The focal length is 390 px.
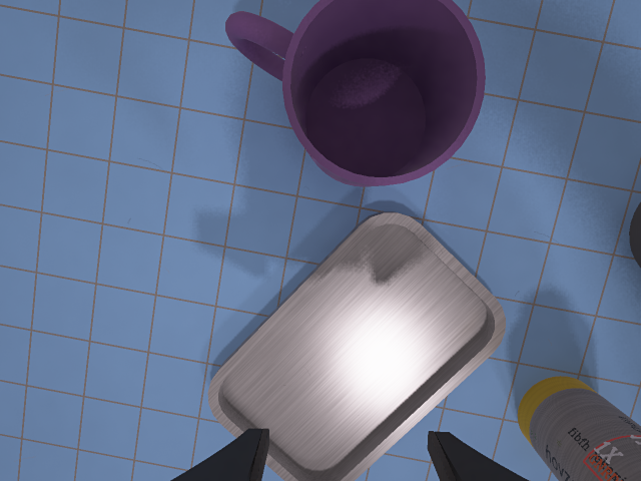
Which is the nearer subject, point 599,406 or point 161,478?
point 599,406

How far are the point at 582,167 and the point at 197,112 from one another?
22.3 cm

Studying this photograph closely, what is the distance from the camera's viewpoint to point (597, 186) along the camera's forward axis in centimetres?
22.6

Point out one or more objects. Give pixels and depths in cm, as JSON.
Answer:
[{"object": "tray", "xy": [359, 352], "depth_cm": 24.0}, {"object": "mug", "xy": [373, 83], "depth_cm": 21.9}]

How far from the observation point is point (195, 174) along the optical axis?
0.23 m

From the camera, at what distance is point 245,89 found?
225 mm

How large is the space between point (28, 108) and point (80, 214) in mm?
67

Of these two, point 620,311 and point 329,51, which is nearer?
point 329,51

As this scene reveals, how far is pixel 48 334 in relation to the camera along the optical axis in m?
0.25

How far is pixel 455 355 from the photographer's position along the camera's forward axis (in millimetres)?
238

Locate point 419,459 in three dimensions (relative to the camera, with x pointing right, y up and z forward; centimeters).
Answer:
(6.3, -14.0, 25.1)

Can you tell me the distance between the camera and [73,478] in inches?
10.28

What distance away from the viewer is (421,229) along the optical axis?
219 mm

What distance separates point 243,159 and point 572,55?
19.3cm

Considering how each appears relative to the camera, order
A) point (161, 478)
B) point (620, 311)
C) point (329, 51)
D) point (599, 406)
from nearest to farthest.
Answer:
point (329, 51), point (599, 406), point (620, 311), point (161, 478)

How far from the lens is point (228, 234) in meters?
0.24

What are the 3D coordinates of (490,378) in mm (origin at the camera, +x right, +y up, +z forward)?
(105, -85, 243)

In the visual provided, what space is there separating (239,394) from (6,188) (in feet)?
0.62
